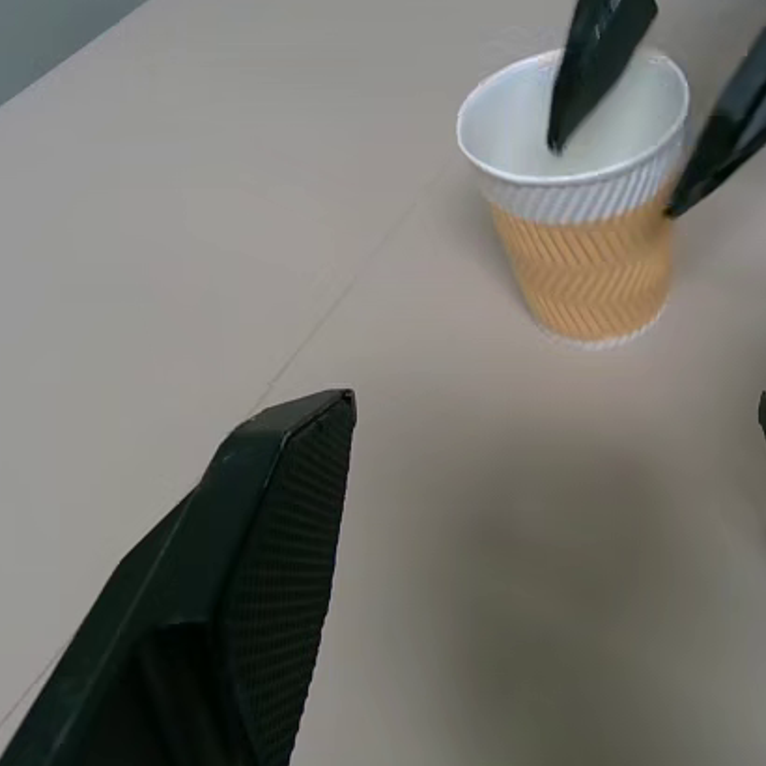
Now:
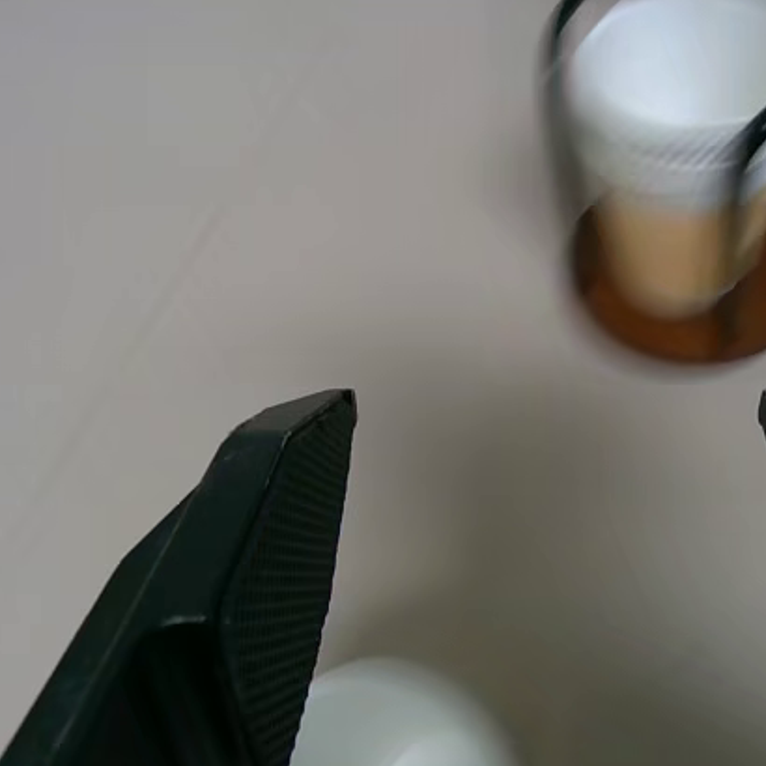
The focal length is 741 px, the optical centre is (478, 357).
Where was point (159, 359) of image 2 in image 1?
hidden
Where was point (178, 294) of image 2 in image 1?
hidden
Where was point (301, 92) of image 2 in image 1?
[409, 233]
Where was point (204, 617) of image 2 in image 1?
on the gripper
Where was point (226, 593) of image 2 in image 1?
on the gripper
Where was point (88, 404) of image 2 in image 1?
[65, 620]
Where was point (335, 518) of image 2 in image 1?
on the gripper
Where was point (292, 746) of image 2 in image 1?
on the gripper
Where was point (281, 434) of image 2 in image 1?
on the gripper
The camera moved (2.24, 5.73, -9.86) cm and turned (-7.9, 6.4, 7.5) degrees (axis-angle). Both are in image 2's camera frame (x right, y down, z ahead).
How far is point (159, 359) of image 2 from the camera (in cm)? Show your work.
Match in image 1: hidden, so can't triangulate
Estimated depth ≈ 36.1 cm
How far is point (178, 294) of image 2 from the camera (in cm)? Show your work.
Match in image 1: hidden, so can't triangulate
Estimated depth ≈ 37.8 cm
